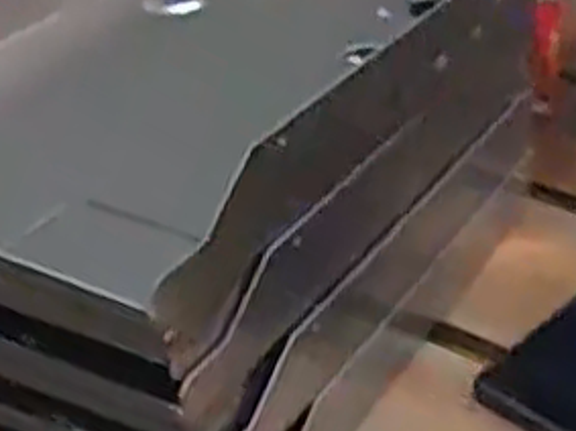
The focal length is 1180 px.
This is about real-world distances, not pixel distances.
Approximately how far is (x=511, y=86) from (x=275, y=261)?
8.52 inches

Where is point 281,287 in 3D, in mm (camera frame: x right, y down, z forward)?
(-2, 28, 453)

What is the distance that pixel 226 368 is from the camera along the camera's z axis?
434 mm

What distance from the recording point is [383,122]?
48.5 cm

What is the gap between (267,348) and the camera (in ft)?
1.50

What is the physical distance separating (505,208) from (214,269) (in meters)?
0.29

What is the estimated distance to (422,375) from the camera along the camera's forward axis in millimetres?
577

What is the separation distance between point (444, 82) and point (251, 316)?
0.505ft

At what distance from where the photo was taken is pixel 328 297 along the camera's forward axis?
0.49 m

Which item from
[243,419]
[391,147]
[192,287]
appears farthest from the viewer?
[391,147]

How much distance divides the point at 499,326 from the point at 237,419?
0.21 metres

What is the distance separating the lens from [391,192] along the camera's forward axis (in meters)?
0.51

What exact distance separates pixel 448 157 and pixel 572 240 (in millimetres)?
141

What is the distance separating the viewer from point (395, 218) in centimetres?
52.8

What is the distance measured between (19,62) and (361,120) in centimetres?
18.8

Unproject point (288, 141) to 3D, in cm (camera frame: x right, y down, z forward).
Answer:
(0.0, -2.7, 43.2)

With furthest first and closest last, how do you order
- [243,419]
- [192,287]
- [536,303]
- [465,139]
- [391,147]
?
[536,303] > [465,139] > [391,147] > [243,419] > [192,287]

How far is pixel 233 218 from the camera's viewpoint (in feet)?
1.37

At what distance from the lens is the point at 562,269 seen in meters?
0.65

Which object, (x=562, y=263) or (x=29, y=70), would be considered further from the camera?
(x=562, y=263)

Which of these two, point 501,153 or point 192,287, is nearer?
point 192,287

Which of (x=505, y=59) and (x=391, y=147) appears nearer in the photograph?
(x=391, y=147)

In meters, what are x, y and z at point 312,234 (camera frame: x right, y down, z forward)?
(0.010, 0.008, 0.463)
